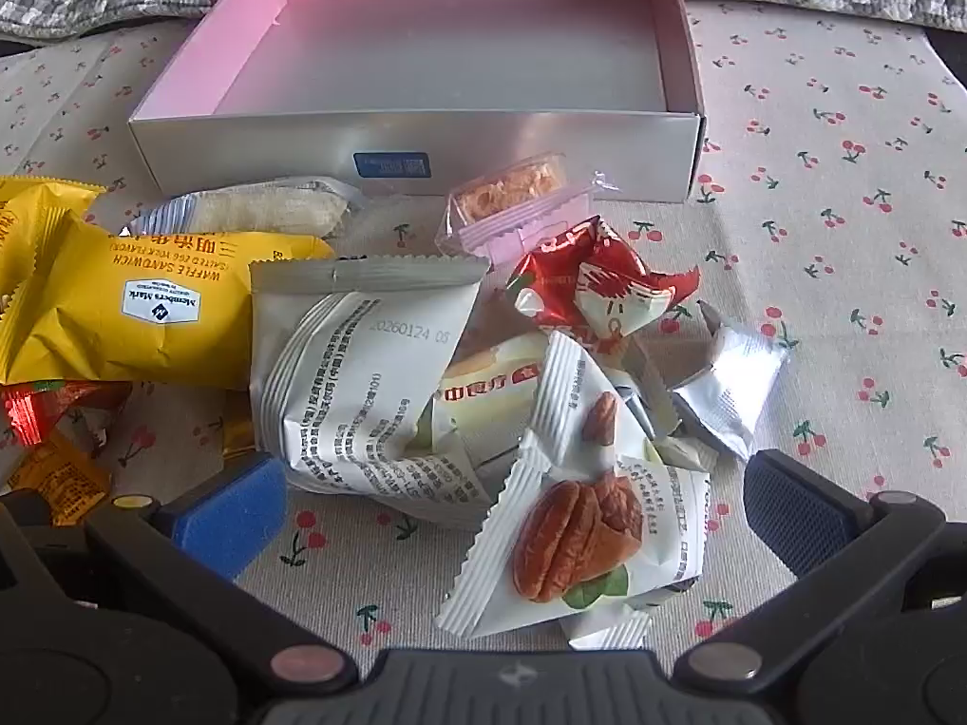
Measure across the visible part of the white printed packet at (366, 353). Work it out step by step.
True span ~ 6.1 cm
Edges: (365, 259), (370, 498)
Span in the image = sqrt((370 - 365)**2 + (498 - 259)**2) = 239 px
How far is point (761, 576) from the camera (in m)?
0.18
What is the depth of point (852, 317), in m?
0.24
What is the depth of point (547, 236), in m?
0.21
